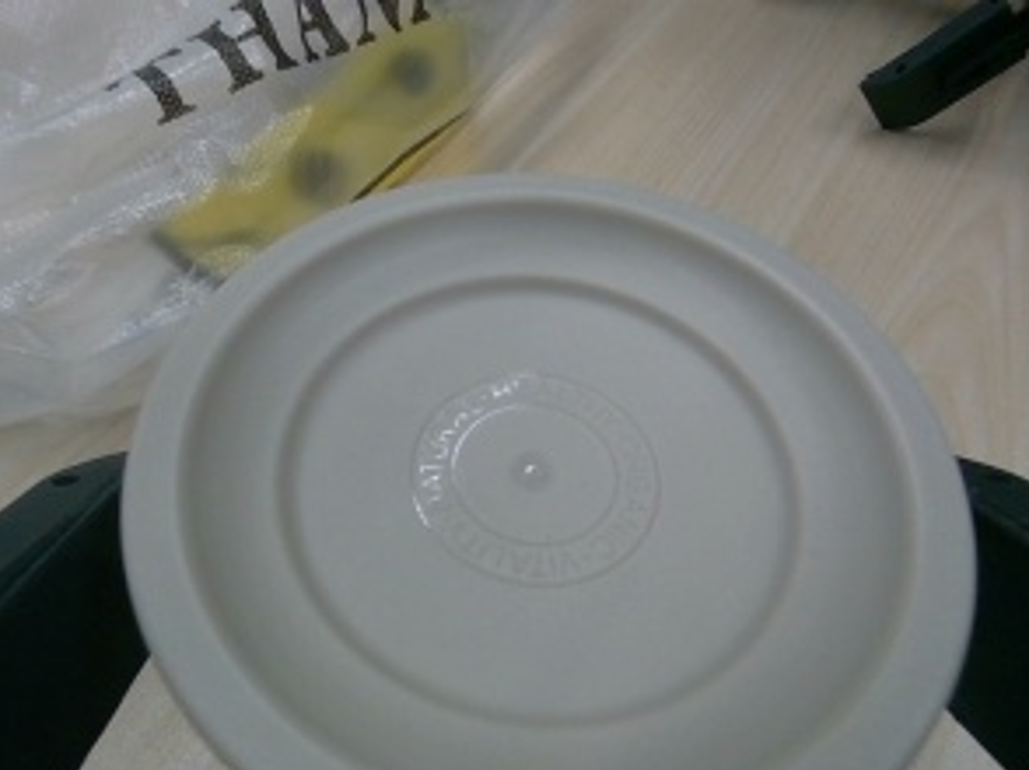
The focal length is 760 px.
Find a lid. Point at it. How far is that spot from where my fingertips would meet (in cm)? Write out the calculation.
Where the fingertips would meet: pixel (523, 463), depth ≈ 11.2 cm
Lid: pixel (551, 561), depth ≈ 7.3 cm
Forward = object depth − fingertip depth = 7.3 − 11.2 = -3.9 cm
Right of the fingertips ≈ -0.1 cm
Down from the fingertips ≈ 0.7 cm
Distance = √(forward² + right² + down²) = √((-3.9)² + (-0.1)² + 0.7²) = 4.0 cm
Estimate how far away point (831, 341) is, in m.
0.081
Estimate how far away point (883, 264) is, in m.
0.213
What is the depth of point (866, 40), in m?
0.284
